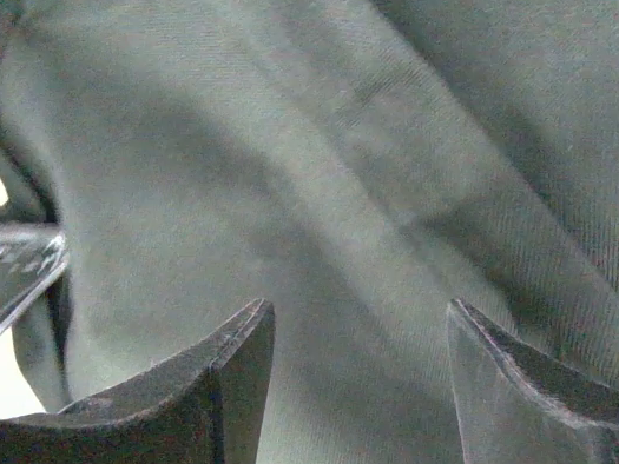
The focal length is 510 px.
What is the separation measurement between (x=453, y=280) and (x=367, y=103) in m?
0.06

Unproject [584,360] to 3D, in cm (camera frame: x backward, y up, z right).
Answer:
(-13.2, -3.5, 7.6)

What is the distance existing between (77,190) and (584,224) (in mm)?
194

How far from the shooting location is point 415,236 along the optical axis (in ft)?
0.52

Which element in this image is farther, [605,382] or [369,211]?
[369,211]

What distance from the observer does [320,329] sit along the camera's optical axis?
0.18m

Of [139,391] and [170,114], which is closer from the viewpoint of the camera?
[139,391]

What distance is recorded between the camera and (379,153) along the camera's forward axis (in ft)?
0.52

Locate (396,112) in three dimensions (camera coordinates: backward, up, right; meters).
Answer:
(-0.153, 0.036, 0.026)

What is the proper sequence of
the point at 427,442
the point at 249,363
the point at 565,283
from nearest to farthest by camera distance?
1. the point at 249,363
2. the point at 565,283
3. the point at 427,442

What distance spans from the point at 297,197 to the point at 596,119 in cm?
9.5

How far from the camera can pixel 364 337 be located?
169 millimetres

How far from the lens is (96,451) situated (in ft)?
0.17

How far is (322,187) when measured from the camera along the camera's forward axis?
6.76 inches

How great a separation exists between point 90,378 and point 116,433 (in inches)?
7.94

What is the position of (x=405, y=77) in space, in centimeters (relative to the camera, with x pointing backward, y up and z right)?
(-14.6, 4.4, 2.7)

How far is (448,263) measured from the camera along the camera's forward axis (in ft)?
0.51

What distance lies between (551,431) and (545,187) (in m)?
0.09

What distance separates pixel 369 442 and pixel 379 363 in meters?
0.03

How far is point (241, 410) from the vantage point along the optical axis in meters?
0.11

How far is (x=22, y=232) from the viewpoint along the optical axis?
9.15 inches

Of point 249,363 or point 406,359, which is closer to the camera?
point 249,363

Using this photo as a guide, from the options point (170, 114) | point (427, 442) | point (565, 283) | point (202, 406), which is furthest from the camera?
point (170, 114)
